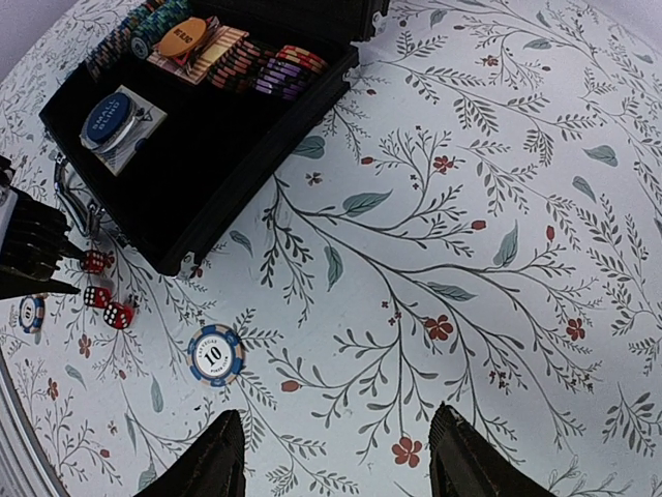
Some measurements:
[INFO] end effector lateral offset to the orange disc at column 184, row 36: 13.0 cm left.
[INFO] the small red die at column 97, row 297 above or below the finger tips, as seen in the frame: Above.
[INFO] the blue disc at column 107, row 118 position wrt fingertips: 18.9 cm left, 8.2 cm up, 20.1 cm forward.
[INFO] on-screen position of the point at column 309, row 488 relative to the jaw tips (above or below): Below.
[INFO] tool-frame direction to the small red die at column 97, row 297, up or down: Down.
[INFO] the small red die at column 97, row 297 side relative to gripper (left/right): Left.
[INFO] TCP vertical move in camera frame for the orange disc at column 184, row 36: Up.
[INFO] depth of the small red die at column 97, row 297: 22.3 cm.
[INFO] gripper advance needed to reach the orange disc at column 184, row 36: 24.4 cm.
